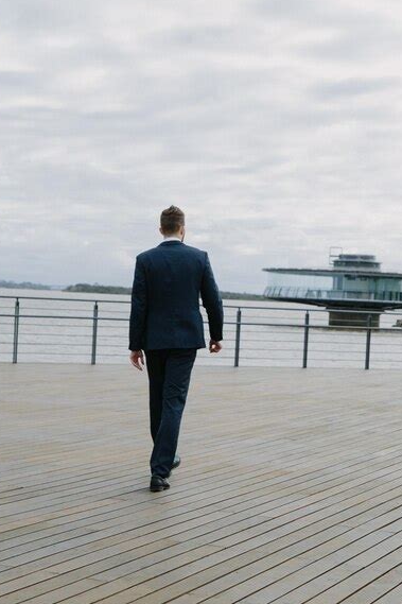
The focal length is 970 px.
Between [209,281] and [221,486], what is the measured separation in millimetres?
1154

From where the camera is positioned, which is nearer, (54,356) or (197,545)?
(197,545)

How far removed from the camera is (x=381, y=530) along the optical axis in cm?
458

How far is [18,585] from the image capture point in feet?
11.4

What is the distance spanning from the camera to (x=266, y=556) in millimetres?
4012

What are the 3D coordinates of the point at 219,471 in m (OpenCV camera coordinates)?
(0.11, 1.04, 5.94)

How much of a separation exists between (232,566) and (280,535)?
59 centimetres

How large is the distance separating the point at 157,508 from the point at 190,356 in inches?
37.8

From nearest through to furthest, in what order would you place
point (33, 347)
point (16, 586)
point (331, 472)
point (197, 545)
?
point (16, 586) < point (197, 545) < point (331, 472) < point (33, 347)

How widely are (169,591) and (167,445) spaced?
1866 millimetres

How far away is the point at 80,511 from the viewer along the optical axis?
15.5 feet

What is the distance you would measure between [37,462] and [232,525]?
1.89m

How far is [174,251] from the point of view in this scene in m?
5.41

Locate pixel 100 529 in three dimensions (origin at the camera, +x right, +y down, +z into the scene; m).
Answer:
(-0.45, 1.02, 4.38)

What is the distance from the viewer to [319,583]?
3.66 meters

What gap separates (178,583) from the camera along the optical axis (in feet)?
11.7

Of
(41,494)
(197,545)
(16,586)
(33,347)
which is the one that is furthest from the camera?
(33,347)

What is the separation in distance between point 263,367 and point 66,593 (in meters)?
11.5

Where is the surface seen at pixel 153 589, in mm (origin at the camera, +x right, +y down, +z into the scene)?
(-171, 1032, 3491)

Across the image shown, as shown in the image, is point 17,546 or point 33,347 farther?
point 33,347

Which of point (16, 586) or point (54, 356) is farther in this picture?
point (54, 356)

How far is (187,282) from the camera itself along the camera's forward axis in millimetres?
5392

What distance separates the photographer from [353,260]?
72.9 metres
